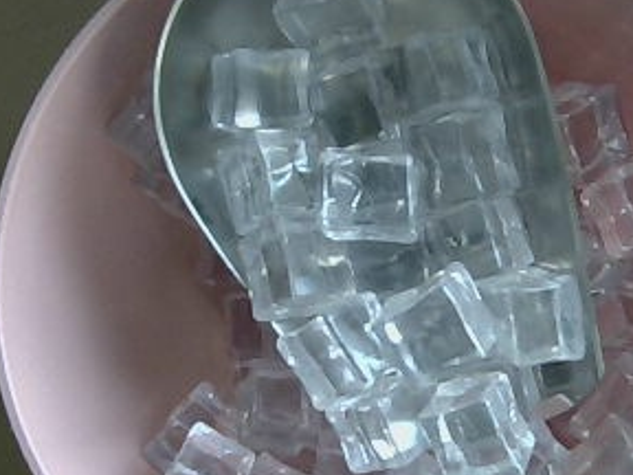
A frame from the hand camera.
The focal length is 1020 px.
Question: hey which is further back, the spot at pixel (161, 429) or the spot at pixel (438, 115)
Answer: the spot at pixel (161, 429)

Question: From this vantage point, how far off is the spot at pixel (359, 425)? Roughly is fine.
Answer: 26 cm

Question: Work out how far the spot at pixel (78, 293) is from the camera's viewpoint. Roughly is fine.
Answer: 30 cm

Question: So how far away from us is the spot at pixel (359, 421) in this picture? Roughly is fine.
Answer: 26 cm

